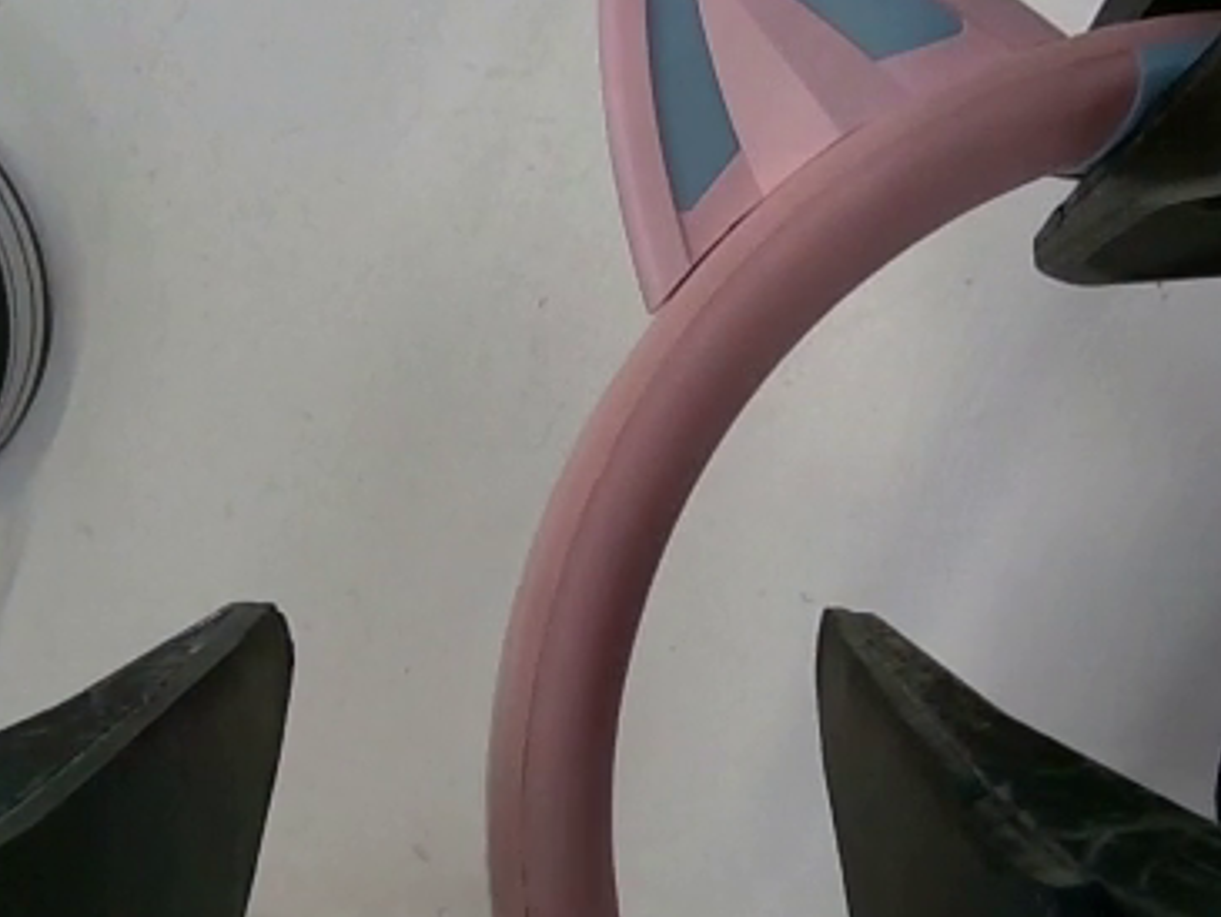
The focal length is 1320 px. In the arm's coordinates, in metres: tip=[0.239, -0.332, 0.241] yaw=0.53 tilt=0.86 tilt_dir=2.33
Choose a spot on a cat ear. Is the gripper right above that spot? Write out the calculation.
Cat ear: at (771, 18)
Where the gripper would land: (546, 638)
Gap right in the picture ≈ 0.024 m
Gap up in the picture ≈ 0.068 m
Picture right, in the arm's axes = (cos(yaw), sin(yaw)) = (cos(0.53), sin(0.53)) = (0.863, 0.506)
Picture up, in the arm's axes = (-sin(yaw), cos(yaw)) = (-0.506, 0.863)
Move = gap right · picture right + gap up · picture up = 0.024 · (0.863, 0.506) + 0.068 · (-0.506, 0.863) = (-0.014, 0.071) m
Target = tip + move = (0.239, -0.332) + (-0.014, 0.071) = (0.225, -0.261) m
Length of the move = √((-0.014)² + 0.071²) = 0.072 m
Lined up (within 0.02 m)? 0.072 ≥ 0.02, so no
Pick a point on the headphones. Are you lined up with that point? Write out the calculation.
Headphones: at (824, 85)
Where the gripper would land: (546, 638)
Gap right in the picture ≈ 0.030 m
Gap up in the picture ≈ 0.061 m
Picture right, in the arm's axes = (cos(yaw), sin(yaw)) = (cos(0.53), sin(0.53)) = (0.863, 0.506)
Picture up, in the arm's axes = (-sin(yaw), cos(yaw)) = (-0.506, 0.863)
Move = gap right · picture right + gap up · picture up = 0.030 · (0.863, 0.506) + 0.061 · (-0.506, 0.863) = (-0.005, 0.068) m
Target = tip + move = (0.239, -0.332) + (-0.005, 0.068) = (0.234, -0.264) m
Length of the move = √((-0.005)² + 0.068²) = 0.068 m
Lined up (within 0.02 m)? 0.068 ≥ 0.02, so no
